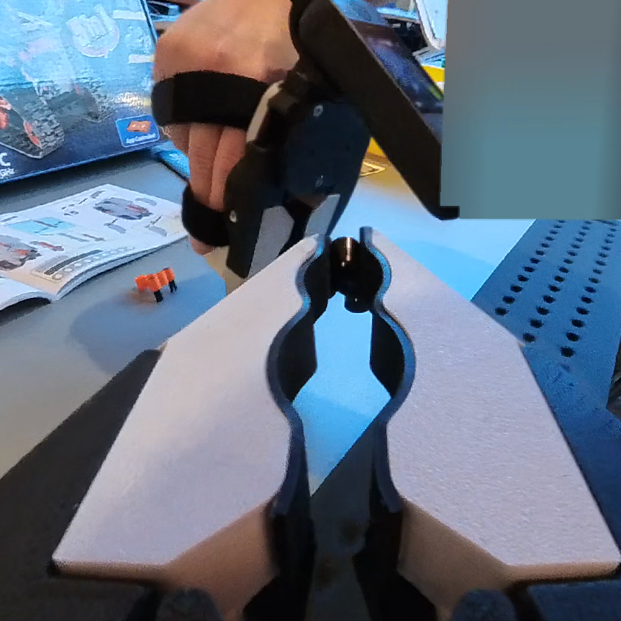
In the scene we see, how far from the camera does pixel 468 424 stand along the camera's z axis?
8.0 cm

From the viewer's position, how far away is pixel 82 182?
0.558m

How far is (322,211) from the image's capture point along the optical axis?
0.318 meters

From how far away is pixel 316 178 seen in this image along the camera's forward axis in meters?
0.288

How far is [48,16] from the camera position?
516 mm

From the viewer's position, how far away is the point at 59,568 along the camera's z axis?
6.8 cm
